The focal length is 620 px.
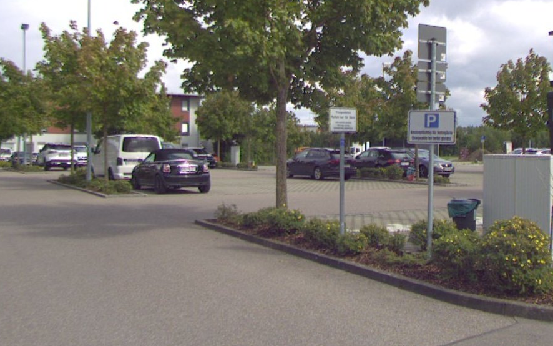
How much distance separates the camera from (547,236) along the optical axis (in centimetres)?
626

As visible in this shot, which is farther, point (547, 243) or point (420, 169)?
point (420, 169)

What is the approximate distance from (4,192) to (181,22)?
11451mm

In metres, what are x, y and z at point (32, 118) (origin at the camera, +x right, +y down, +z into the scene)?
(-13.28, -2.88, 34.73)

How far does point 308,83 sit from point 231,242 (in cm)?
302

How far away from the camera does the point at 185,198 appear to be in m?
17.1

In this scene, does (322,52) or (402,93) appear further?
(402,93)

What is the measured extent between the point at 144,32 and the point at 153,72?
1086cm

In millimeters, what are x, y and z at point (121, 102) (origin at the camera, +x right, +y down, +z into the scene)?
(-4827, -2129, 19705)

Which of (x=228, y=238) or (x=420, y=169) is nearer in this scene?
(x=228, y=238)

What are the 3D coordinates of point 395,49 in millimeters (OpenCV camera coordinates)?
(2084, -2083, 10653)

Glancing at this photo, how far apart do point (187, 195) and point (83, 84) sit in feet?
15.8

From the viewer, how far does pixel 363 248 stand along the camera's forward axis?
7.89 meters

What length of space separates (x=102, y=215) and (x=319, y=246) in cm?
614

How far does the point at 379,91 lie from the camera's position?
90.1 ft

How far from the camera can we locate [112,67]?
20.2 m

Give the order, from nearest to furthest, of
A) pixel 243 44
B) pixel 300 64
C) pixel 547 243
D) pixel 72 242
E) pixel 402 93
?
pixel 547 243, pixel 243 44, pixel 72 242, pixel 300 64, pixel 402 93

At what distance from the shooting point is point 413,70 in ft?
88.3

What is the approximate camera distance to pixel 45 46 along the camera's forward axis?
79.0ft

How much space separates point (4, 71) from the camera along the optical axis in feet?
113

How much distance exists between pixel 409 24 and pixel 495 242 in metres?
5.02

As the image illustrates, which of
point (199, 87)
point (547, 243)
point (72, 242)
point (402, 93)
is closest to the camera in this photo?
point (547, 243)

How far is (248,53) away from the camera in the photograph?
30.7 ft
